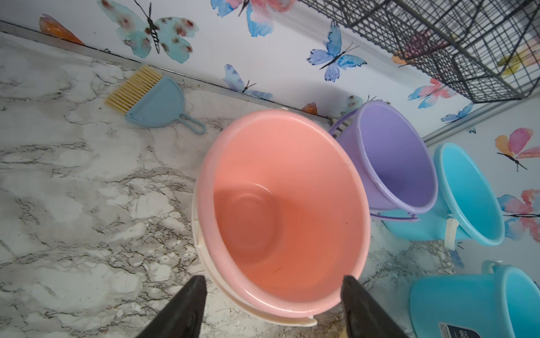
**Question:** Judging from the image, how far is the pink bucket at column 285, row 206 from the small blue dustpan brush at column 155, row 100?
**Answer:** 31.5 cm

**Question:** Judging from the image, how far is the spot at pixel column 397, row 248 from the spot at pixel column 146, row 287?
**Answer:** 57.0 cm

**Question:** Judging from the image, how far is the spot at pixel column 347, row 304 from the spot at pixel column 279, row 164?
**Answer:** 26.0 cm

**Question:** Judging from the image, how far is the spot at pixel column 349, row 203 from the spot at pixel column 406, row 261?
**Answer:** 39.5 cm

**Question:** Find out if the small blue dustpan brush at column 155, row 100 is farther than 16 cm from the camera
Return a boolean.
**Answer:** True

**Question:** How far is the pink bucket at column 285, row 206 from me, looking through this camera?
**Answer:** 38.9 cm

